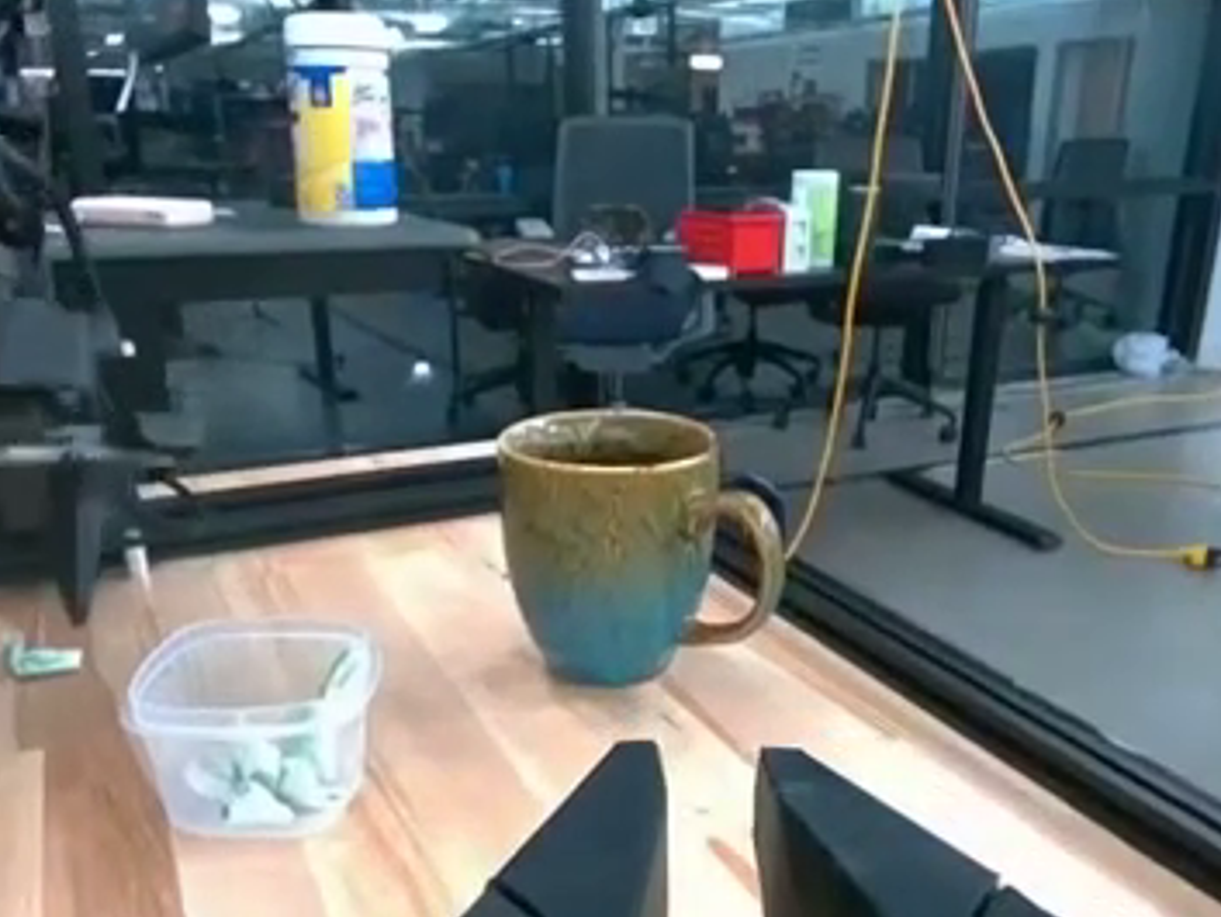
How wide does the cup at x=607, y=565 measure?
roughly 12.5 centimetres
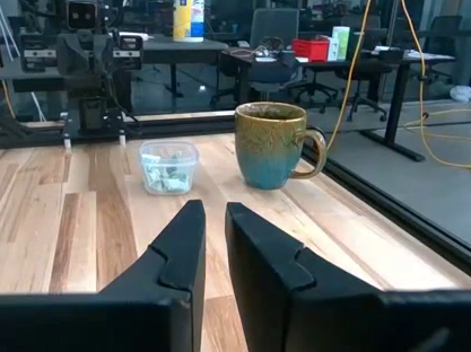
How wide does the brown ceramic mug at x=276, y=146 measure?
roughly 12.5 centimetres
